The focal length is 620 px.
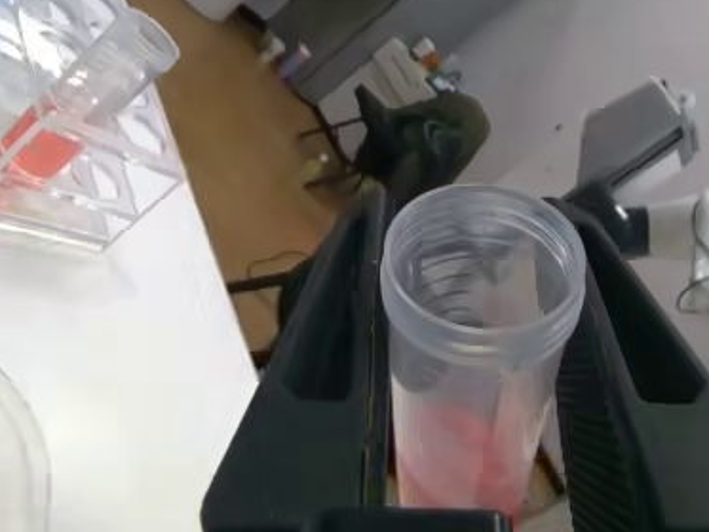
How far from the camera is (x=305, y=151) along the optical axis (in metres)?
2.970

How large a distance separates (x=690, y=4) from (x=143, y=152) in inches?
133.66

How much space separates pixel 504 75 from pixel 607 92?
0.597 metres

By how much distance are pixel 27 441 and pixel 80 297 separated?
0.630 ft

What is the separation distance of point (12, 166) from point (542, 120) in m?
3.278

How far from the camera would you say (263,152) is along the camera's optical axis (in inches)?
100.99

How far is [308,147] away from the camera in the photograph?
3011 mm

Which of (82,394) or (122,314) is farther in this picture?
(122,314)

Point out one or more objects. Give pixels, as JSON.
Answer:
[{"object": "tube", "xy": [479, 371]}]

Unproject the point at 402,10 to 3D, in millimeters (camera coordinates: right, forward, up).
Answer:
(249, 3136, 1323)

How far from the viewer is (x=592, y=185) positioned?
1759 millimetres

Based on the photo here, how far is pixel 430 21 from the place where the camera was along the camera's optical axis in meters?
3.304

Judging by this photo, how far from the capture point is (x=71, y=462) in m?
0.279

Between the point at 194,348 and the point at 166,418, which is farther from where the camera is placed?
the point at 194,348

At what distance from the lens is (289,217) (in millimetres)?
2400

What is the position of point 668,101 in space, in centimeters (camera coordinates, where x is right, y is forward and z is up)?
(91.0, 168.8, 47.7)

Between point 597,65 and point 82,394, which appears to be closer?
point 82,394

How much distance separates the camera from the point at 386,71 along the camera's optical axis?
3230 millimetres
